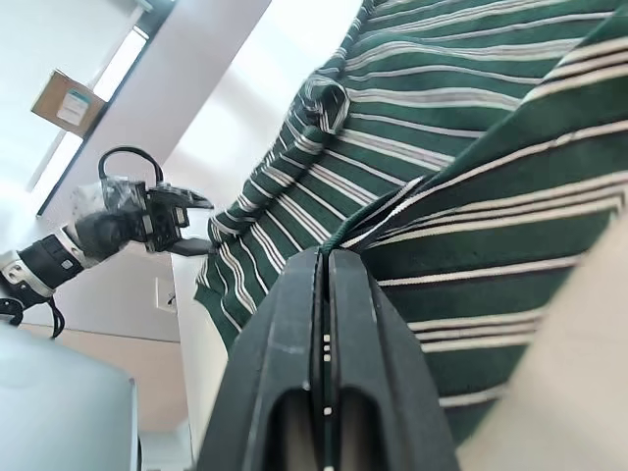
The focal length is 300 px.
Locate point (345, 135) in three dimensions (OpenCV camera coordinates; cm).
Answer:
(2.4, -9.6, 25.5)

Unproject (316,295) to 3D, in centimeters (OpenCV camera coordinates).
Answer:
(0.0, 1.2, 7.3)

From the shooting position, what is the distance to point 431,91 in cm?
19.9

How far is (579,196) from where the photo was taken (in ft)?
0.380

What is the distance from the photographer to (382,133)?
0.222 metres

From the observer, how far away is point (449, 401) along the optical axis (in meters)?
0.117

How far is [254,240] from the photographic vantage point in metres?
0.290

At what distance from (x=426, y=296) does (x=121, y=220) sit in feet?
1.023

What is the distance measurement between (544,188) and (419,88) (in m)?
0.126

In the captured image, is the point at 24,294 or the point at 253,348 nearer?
the point at 253,348

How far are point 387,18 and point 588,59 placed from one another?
236mm

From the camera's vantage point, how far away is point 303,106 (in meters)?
0.299

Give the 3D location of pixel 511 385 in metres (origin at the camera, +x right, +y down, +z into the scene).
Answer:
(0.071, 0.050, 0.109)

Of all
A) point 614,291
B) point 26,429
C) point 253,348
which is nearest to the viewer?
point 253,348

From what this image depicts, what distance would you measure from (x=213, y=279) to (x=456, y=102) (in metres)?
0.260

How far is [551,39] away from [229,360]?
215 mm

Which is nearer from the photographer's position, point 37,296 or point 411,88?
point 411,88

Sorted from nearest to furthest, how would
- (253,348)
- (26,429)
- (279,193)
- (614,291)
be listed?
1. (253,348)
2. (614,291)
3. (26,429)
4. (279,193)

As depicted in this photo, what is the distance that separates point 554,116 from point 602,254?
0.183 ft

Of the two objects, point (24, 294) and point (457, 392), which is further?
point (24, 294)

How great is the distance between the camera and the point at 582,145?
115mm

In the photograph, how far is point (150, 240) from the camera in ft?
1.070

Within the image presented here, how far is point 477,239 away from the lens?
12.4cm
